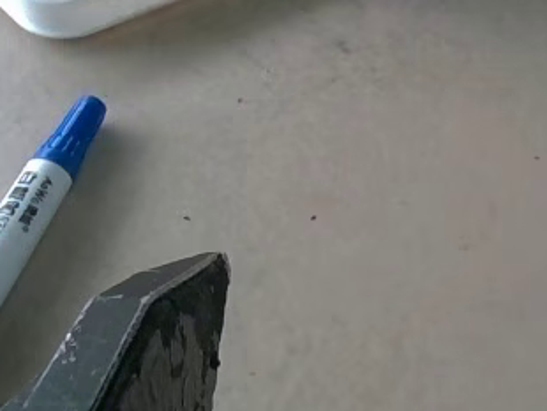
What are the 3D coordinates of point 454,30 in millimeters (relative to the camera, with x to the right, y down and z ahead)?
(75, -73, 285)

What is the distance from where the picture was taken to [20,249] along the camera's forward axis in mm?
196

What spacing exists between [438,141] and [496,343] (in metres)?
0.081

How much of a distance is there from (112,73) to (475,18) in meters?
0.150

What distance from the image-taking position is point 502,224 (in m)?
0.222

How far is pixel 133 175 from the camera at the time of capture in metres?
0.222

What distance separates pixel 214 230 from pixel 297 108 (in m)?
0.061

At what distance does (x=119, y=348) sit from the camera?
0.070 m

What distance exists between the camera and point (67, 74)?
247 mm

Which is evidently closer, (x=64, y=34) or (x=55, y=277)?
(x=55, y=277)

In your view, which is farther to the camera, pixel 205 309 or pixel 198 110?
pixel 198 110

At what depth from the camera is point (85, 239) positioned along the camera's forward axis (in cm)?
20.6

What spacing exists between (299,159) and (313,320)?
61 mm

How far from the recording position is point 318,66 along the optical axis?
0.262m

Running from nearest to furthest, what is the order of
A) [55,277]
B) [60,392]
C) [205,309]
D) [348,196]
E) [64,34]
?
[60,392] < [205,309] < [55,277] < [348,196] < [64,34]

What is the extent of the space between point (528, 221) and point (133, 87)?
140mm

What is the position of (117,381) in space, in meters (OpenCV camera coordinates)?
(-0.014, 0.017, 0.067)

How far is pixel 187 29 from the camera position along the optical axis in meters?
0.268

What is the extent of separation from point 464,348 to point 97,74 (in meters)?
0.152

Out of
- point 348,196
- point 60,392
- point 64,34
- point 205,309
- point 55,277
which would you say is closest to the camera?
point 60,392

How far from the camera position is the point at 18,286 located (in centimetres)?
19.6

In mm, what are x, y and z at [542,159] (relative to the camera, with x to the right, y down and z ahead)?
(97, -17, 243)

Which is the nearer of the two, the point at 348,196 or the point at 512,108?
the point at 348,196
